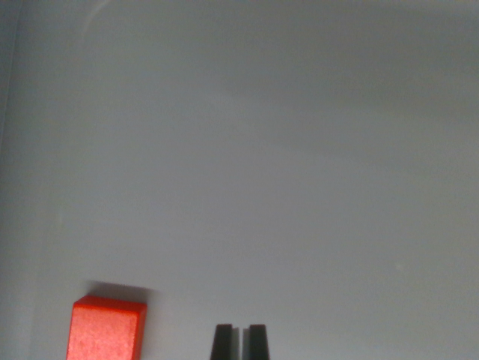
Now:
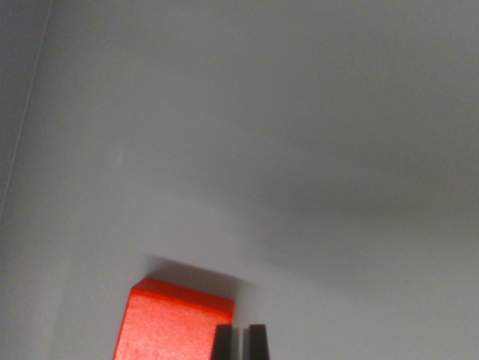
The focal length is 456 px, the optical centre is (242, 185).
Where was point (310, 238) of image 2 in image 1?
[191, 257]
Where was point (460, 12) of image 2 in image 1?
[268, 102]
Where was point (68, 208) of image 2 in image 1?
[30, 255]
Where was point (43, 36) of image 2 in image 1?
[1, 144]
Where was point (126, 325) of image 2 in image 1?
[72, 327]
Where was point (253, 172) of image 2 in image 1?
[149, 218]
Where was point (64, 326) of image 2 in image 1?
[36, 332]
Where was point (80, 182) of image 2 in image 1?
[36, 237]
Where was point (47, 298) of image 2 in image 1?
[23, 315]
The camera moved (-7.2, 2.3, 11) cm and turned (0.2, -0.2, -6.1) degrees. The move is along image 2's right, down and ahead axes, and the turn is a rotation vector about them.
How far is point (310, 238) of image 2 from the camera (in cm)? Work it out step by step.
Same point in image 1: (191, 257)
Lens distortion: small
With the camera's turn undone = (191, 257) rotated by (-0.2, 0.2, 6.1) degrees = (185, 253)
Parallax in x = 185 - 310 = -125 px
Pixels from centre = 185 - 242 = -57 px
Depth = (focal length × move right - pixels from centre × move ahead) / parallax = (456 × (-7.2) - (-57) × 11) / (-125) = (-3283.2 - (-627)) / (-125) = -2656.2 / (-125) = 21.2 cm
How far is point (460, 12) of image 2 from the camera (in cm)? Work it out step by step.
Same point in image 1: (268, 102)
Lens distortion: small
With the camera's turn undone = (268, 102) rotated by (-0.2, 0.2, 6.1) degrees = (278, 107)
Parallax in x = 278 - 460 = -182 px
Pixels from centre = 278 - 242 = 36 px
Depth = (focal length × move right - pixels from centre × move ahead) / parallax = (456 × (-7.2) - 36 × 11) / (-182) = (-3283.2 - 396) / (-182) = -3679.2 / (-182) = 20.2 cm
